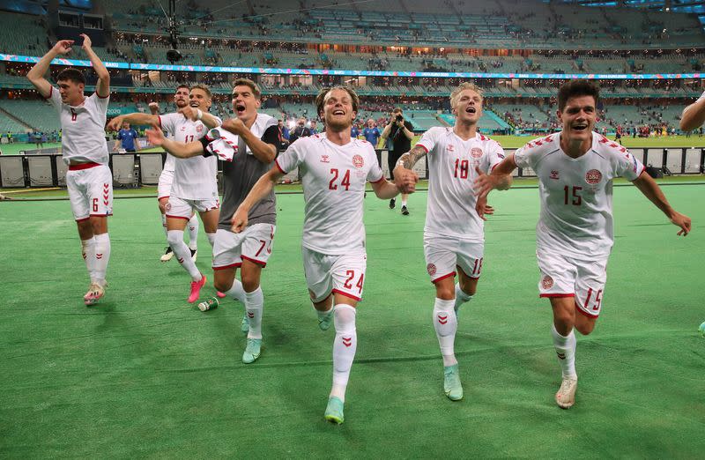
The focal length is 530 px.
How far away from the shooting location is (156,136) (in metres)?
4.26

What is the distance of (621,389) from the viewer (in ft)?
13.6

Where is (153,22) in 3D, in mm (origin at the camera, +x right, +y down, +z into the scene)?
(-27428, -28644, 72938)

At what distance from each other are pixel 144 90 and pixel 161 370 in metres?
69.5

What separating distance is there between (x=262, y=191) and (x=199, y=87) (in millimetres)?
2797

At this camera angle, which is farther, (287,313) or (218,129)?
(287,313)

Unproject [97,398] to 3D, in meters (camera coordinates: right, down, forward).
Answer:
(-1.93, 1.28, 4.01)

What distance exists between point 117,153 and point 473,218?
16.4 m

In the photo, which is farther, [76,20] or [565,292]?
[76,20]

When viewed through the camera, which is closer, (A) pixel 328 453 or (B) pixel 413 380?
(A) pixel 328 453

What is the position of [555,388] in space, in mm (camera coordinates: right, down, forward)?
(1608, 1252, 4184)

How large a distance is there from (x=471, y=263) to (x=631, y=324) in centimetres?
219

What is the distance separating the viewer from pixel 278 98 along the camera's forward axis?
76500 mm

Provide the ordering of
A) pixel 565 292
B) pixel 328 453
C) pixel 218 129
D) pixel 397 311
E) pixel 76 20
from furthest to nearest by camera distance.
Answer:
pixel 76 20 → pixel 397 311 → pixel 218 129 → pixel 565 292 → pixel 328 453

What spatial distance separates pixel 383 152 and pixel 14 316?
49.4 feet

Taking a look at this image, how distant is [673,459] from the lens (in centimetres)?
320

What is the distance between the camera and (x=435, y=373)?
4488mm

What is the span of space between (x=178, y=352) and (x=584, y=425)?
3.47 metres

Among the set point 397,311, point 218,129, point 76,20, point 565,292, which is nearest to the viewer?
point 565,292

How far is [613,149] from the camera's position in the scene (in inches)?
153

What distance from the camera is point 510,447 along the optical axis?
3.35 m

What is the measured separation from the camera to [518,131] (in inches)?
2667

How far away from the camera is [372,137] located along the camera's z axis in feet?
64.8
